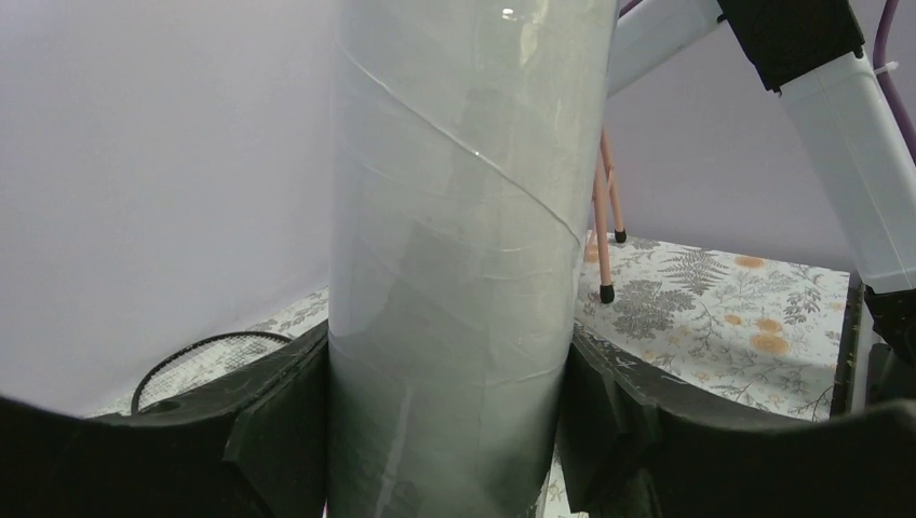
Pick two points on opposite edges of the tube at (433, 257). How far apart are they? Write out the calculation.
Physical size: about 5.2 cm
Opposite edges: (332, 256), (580, 260)
Size in the image = sqrt((580 - 332)^2 + (260 - 256)^2) = 248 px
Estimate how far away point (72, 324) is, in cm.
56.0
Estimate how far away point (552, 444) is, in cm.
11.3
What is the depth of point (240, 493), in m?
0.07
